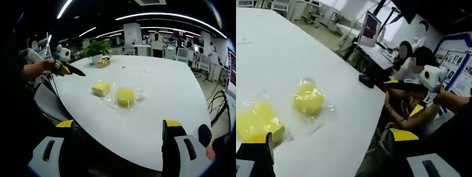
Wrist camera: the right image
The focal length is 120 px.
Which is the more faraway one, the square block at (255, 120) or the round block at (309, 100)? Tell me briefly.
The round block is more distant.

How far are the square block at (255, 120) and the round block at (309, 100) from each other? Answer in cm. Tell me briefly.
Roughly 14.5 centimeters.

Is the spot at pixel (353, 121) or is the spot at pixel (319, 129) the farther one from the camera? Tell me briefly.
I think the spot at pixel (353, 121).

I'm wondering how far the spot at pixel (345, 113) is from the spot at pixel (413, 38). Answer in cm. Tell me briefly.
Just about 452.9 centimeters.

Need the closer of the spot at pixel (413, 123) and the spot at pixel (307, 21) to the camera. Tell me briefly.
Looks like the spot at pixel (413, 123).

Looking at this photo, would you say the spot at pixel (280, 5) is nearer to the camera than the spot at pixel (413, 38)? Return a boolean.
true

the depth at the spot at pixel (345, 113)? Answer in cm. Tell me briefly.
Looks like 39.1 centimeters.

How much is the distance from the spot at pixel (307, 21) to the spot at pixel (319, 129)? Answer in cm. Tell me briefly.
approx 455.9 centimeters

